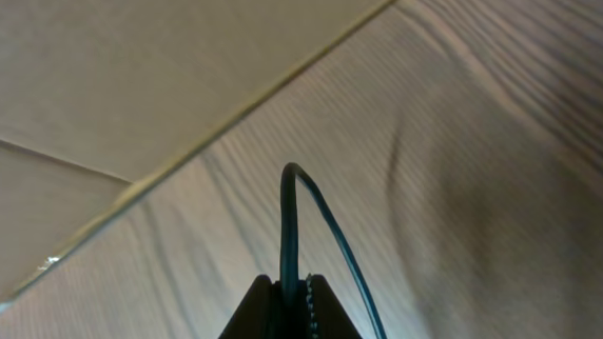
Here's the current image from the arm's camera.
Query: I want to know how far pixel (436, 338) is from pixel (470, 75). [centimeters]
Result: 16.8 cm
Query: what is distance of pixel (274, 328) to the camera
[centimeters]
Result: 7.6 cm
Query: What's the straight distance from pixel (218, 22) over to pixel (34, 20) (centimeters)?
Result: 9.3 cm
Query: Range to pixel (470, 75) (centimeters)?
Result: 23.3 cm
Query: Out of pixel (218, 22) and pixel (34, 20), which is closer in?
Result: Pixel (34, 20)
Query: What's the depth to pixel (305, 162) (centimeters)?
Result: 25.3 cm
